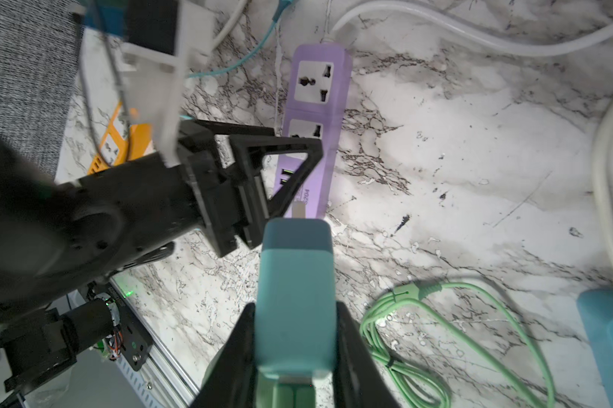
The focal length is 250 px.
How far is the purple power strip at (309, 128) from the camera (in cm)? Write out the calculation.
Real size ≈ 5.5 cm
Edges: (283, 124), (339, 133)
Size in pixels = √((339 - 283)² + (133 - 124)²) = 57 px
Depth = focal length · real size / size in pixels = 250 · 5.5 / 57 = 24.1 cm
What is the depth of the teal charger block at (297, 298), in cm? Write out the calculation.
Real size ≈ 2.5 cm
Edges: (256, 298), (335, 298)
Size in pixels = 335 - 256 = 79 px
Depth = focal length · real size / size in pixels = 250 · 2.5 / 79 = 7.9 cm
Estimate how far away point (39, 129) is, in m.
0.503
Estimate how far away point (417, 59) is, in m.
0.219
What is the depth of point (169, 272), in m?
0.378
